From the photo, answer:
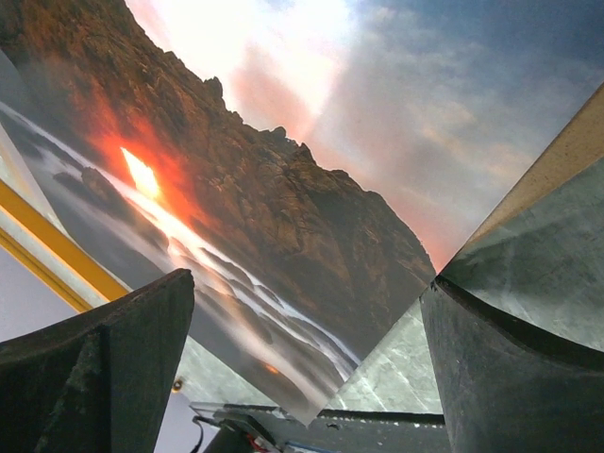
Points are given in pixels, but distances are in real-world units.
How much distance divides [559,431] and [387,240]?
0.279 ft

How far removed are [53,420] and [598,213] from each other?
0.122 metres

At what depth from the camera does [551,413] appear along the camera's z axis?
0.061 metres

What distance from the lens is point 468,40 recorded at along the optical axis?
82mm

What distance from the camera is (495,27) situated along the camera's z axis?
0.256ft

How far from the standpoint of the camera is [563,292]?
115 mm

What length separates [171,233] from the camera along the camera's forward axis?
0.259 m

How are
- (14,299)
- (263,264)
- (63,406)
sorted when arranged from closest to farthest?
(63,406), (263,264), (14,299)

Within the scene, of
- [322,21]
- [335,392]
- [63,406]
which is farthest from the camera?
[335,392]

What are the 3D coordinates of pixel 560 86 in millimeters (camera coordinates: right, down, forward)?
(51, -28, 78)

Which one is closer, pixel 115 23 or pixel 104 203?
pixel 115 23

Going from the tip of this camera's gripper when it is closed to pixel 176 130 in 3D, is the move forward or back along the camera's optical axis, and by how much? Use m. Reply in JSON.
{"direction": "forward", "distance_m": 0.023}

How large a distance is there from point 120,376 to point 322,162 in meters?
0.082

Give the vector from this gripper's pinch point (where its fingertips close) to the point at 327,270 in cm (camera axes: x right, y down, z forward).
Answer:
(0.9, 0.1, 2.9)

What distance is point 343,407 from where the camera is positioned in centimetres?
30.7

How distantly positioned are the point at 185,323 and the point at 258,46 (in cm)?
9.0

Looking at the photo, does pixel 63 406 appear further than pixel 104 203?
No

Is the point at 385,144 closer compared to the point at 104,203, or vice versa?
the point at 385,144

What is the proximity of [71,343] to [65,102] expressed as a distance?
0.182 meters

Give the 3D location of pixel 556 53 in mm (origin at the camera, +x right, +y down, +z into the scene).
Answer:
(49, -33, 75)

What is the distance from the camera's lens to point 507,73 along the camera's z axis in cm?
8.2

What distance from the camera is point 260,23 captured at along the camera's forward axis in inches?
4.34

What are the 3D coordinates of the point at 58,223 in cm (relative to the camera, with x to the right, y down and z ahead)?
(-25.1, -0.4, 43.3)

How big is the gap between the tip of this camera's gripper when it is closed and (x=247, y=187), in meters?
0.046

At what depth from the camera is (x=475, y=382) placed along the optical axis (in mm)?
93

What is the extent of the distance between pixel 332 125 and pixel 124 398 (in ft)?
0.293

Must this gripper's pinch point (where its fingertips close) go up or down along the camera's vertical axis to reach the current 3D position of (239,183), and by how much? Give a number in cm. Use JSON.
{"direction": "up", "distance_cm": 3.6}
